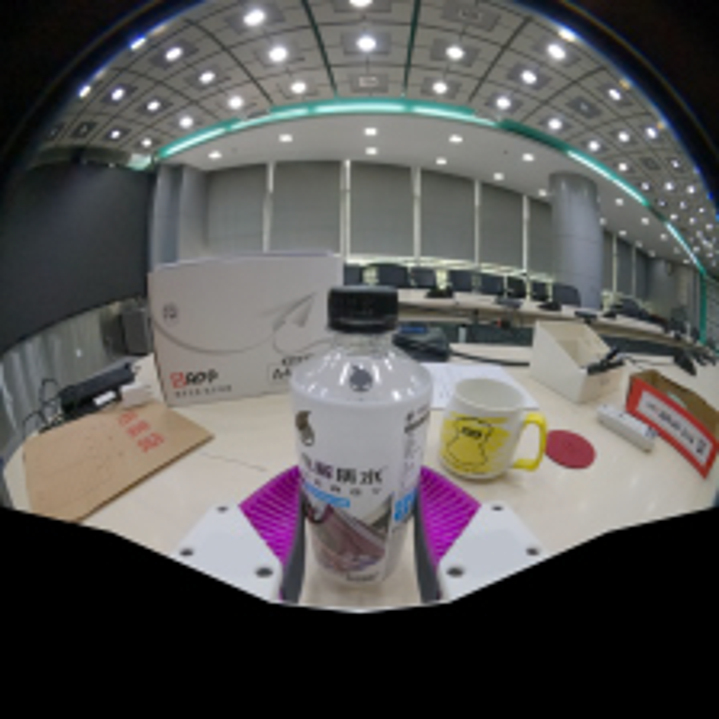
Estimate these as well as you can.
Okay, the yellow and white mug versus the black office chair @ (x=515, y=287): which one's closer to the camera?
yellow and white mug
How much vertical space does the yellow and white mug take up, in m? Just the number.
0.085
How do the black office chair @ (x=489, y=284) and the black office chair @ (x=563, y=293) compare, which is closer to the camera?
black office chair @ (x=563, y=293)
